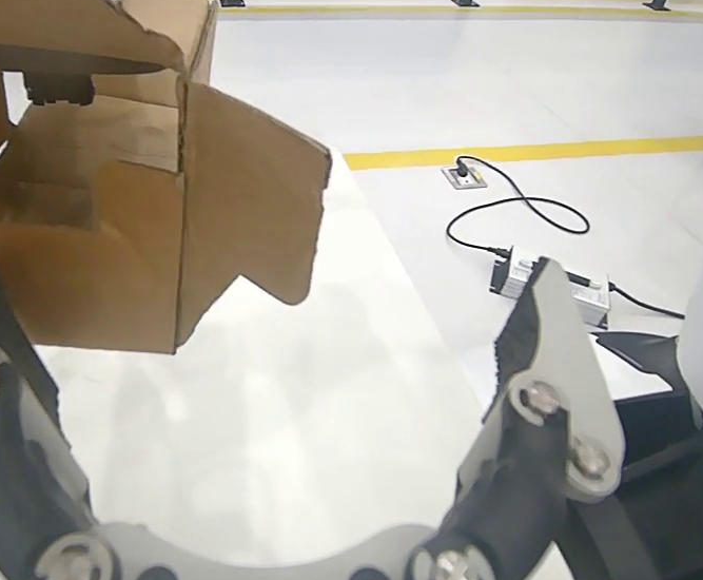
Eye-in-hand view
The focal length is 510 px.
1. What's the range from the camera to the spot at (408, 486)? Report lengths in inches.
roughly 14.6 inches
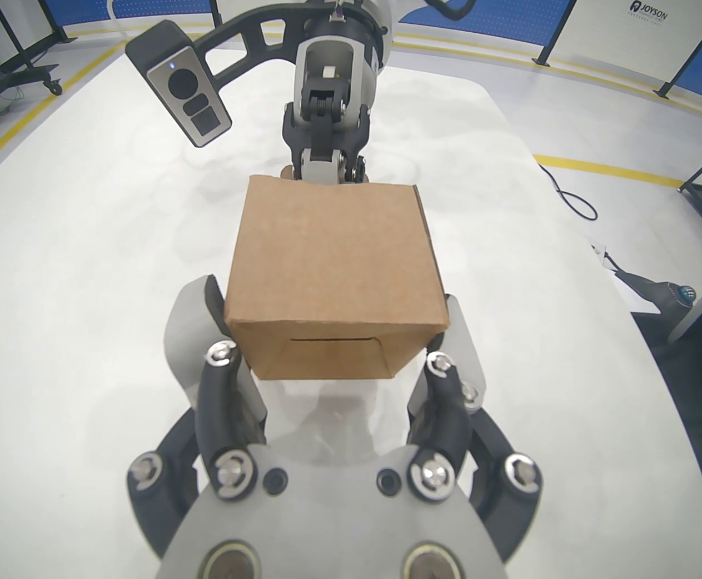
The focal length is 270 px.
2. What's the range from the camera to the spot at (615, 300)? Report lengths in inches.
roughly 8.9 inches
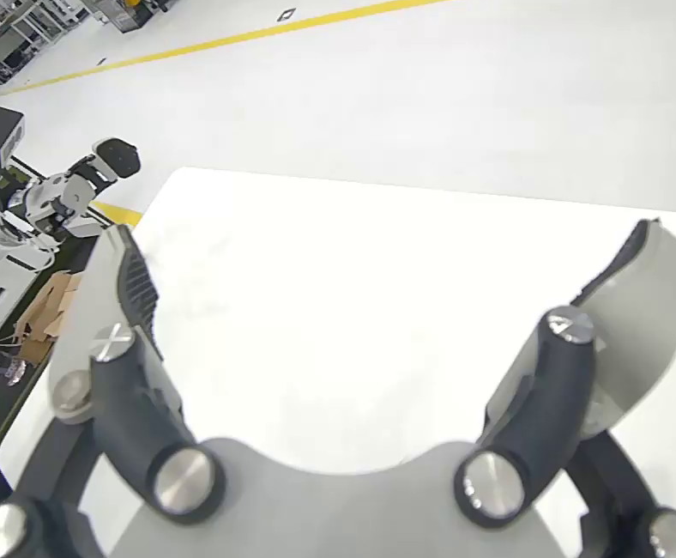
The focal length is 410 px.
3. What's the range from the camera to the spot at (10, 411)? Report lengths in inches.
roughly 37.2 inches
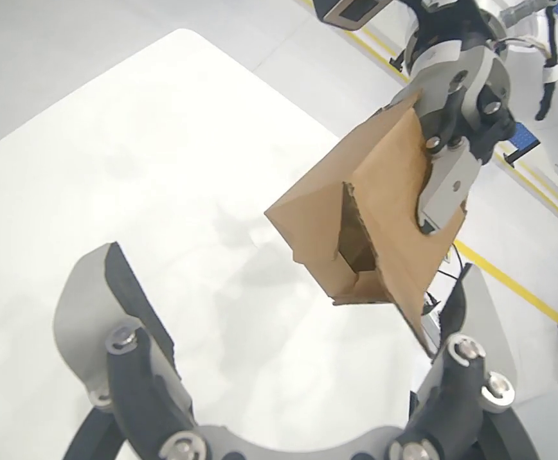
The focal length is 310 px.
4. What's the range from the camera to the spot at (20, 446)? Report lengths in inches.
roughly 8.9 inches
